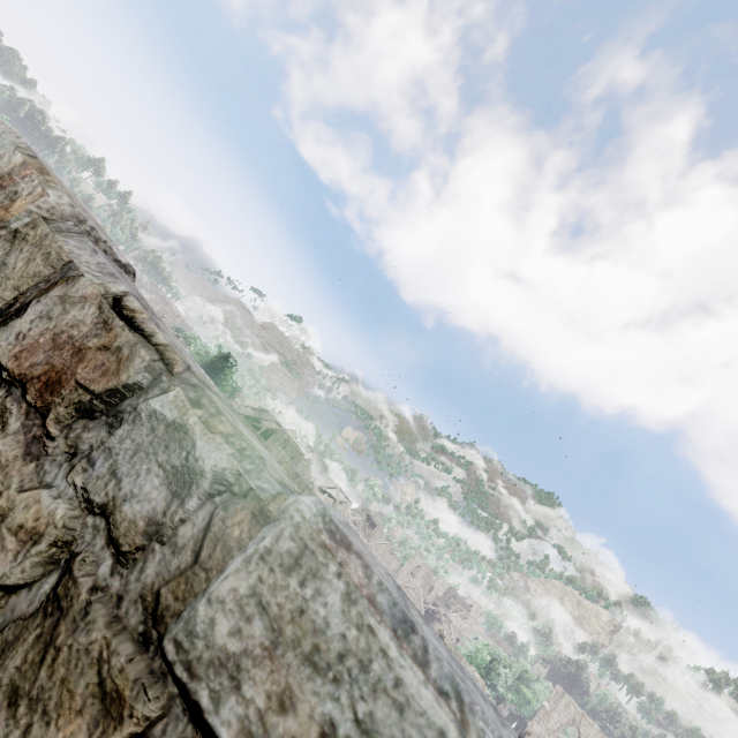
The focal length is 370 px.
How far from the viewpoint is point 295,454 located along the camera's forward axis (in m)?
54.8

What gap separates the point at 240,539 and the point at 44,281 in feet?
3.55

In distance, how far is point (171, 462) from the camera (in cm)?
89

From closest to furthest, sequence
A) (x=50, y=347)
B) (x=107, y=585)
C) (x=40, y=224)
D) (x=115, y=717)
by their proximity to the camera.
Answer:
(x=115, y=717), (x=107, y=585), (x=50, y=347), (x=40, y=224)

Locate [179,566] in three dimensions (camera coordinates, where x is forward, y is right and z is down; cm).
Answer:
(79, -41, 42)

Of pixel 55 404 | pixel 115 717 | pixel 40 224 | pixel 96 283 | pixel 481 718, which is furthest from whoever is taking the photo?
pixel 40 224

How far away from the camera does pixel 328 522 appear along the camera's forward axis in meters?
0.80

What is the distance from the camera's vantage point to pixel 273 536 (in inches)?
30.1

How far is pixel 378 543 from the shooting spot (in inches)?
2881

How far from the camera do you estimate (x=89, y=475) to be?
896 mm

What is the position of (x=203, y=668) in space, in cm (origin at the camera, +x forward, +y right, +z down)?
(68, -30, 55)

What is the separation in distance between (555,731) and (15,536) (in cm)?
5418

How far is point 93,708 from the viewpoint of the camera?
2.28 feet

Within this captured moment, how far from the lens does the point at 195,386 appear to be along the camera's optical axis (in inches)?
40.2

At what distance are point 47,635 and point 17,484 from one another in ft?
1.19

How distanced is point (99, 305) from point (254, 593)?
965 millimetres

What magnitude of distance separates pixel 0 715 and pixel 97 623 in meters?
0.21

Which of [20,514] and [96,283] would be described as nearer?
[20,514]

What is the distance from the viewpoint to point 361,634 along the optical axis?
679mm

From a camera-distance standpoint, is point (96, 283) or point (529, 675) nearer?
point (96, 283)

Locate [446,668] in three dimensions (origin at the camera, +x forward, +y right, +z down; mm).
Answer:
(682, 144, 553)

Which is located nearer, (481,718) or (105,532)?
(481,718)

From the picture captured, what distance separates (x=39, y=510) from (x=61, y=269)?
0.78 m
